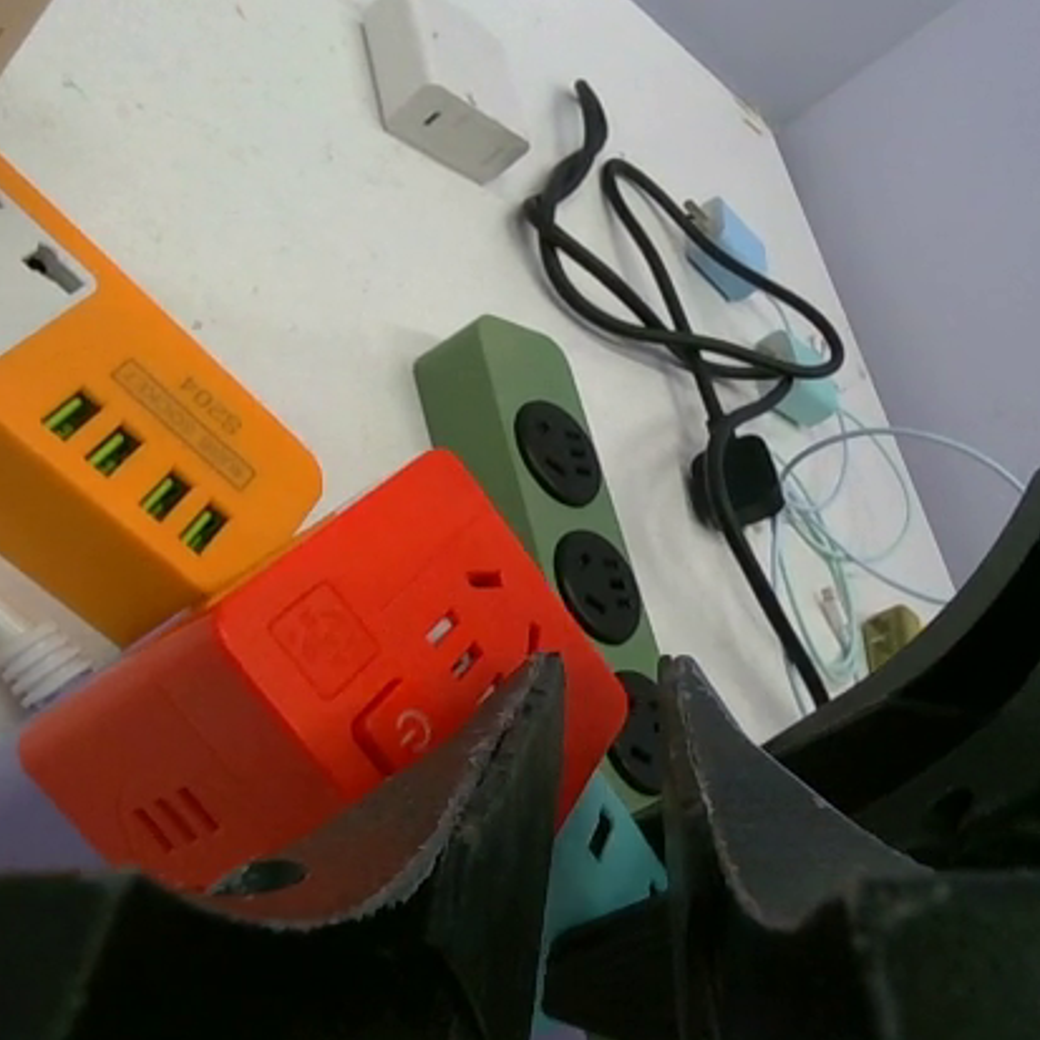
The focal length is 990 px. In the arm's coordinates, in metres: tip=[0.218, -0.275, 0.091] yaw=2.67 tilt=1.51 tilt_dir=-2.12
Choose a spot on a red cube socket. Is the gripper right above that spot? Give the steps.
Red cube socket: at (300, 688)
Spot straight below the gripper: (246, 835)
Offset right in the image ≈ -0.039 m (as if seen from straight overhead; perspective puts the point's pixel right of the landing spot)
Offset up in the image ≈ -0.010 m (as if seen from straight overhead; perspective puts the point's pixel above the landing spot)
Image right, in the arm's axes = (cos(yaw), sin(yaw)) = (cos(2.67), sin(2.67)) = (-0.891, 0.454)
Image up, in the arm's axes = (-sin(yaw), cos(yaw)) = (-0.454, -0.891)
Move = offset right × image right + offset up × image up = -0.039 × (-0.891, 0.454) + (-0.010) × (-0.454, -0.891) = (0.039, -0.009) m
Target = tip + move = (0.218, -0.275) + (0.039, -0.009) = (0.257, -0.284) m
Distance to move = √(0.039² + (-0.009)²) = 0.040 m
Lined up (within 0.02 m)? 0.040 ≥ 0.02, so no
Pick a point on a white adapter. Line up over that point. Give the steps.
White adapter: at (446, 89)
Spot straight below the gripper: (246, 835)
Offset right in the image ≈ -0.001 m
Offset up in the image ≈ 0.267 m
Image right, in the arm's axes = (cos(yaw), sin(yaw)) = (cos(2.67), sin(2.67)) = (-0.891, 0.454)
Image up, in the arm's axes = (-sin(yaw), cos(yaw)) = (-0.454, -0.891)
Move = offset right × image right + offset up × image up = -0.001 × (-0.891, 0.454) + 0.267 × (-0.454, -0.891) = (-0.120, -0.238) m
Target = tip + move = (0.218, -0.275) + (-0.120, -0.238) = (0.098, -0.513) m
Distance to move = √((-0.120)² + (-0.238)²) = 0.267 m
Lined up before moving (within 0.02 m)? 0.267 ≥ 0.02, so no
